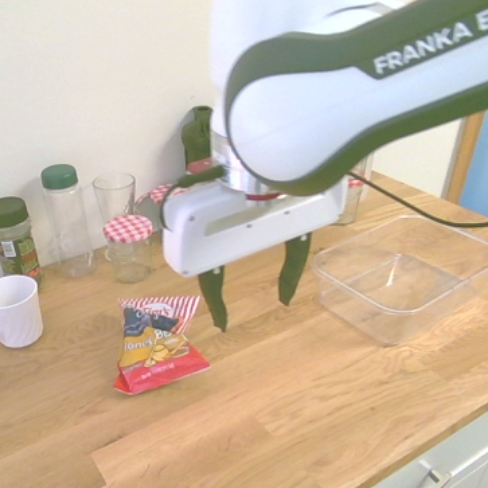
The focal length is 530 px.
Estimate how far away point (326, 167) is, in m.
0.32
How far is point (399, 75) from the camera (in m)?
0.27
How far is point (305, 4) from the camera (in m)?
0.38
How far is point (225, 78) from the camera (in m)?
0.42
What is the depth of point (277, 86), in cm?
30.9
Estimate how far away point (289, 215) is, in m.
0.53
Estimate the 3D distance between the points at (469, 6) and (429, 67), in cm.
2.9
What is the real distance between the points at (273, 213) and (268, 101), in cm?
21.1
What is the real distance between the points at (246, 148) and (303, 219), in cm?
21.9
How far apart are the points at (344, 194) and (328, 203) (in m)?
0.02
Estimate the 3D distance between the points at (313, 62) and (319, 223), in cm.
27.6
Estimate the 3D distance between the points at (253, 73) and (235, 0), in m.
0.11
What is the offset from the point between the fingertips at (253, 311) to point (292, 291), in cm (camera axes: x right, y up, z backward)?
4.3, 2.3, 0.7
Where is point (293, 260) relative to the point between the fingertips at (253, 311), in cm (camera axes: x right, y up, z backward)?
3.8, 5.6, 3.4
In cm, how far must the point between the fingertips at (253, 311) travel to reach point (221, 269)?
9.7
